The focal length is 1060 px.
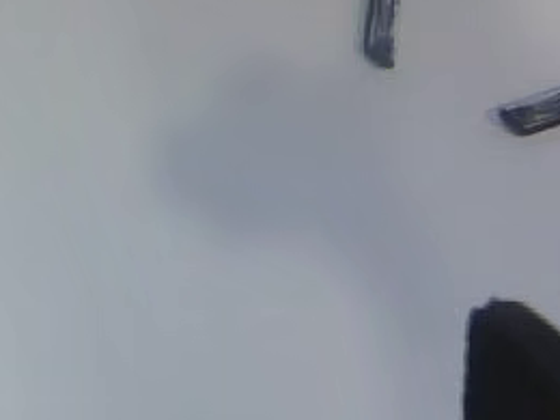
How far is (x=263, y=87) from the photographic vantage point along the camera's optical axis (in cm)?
40.8

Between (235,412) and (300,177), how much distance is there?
8.9 centimetres

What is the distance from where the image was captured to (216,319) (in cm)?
38.0

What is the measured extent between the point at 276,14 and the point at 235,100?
4.2cm

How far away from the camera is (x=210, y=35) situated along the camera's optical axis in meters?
0.409

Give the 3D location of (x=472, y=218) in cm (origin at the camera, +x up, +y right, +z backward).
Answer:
(-0.3, 7.2, -41.2)

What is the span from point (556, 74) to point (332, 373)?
155 millimetres

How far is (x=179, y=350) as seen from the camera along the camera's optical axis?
1.226ft

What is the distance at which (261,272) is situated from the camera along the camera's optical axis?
388 millimetres

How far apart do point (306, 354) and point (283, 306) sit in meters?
0.018

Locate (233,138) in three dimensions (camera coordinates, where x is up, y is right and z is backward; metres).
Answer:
(0.027, -0.017, -0.400)

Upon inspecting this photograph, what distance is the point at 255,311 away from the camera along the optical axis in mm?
383

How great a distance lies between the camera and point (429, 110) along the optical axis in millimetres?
421

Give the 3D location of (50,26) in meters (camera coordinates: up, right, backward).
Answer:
(0.070, -0.088, -0.396)

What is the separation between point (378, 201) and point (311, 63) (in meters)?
0.060

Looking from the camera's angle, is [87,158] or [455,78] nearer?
[87,158]

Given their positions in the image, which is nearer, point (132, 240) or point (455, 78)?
point (132, 240)

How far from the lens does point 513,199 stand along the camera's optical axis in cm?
41.8

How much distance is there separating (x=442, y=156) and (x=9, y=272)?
0.557ft

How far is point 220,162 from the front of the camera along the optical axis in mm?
396
